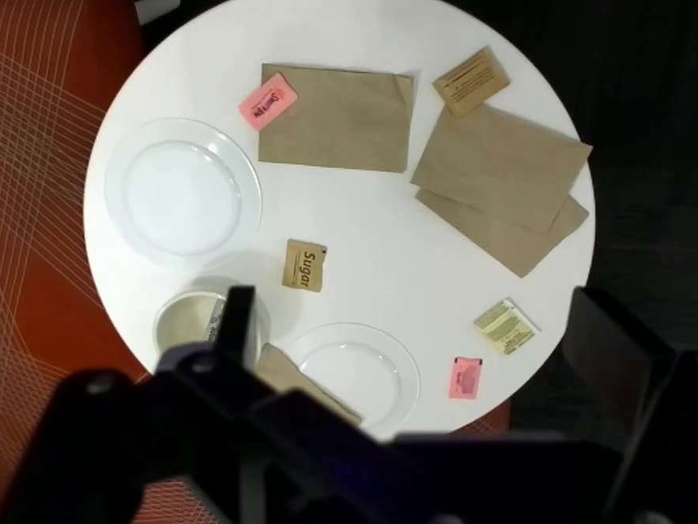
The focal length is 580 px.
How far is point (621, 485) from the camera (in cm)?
7.5
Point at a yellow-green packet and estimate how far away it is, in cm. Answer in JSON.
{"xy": [505, 326], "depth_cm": 71.9}
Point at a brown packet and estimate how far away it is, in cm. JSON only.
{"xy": [472, 83], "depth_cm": 60.5}
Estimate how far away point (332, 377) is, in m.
0.758
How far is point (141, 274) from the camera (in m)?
0.720
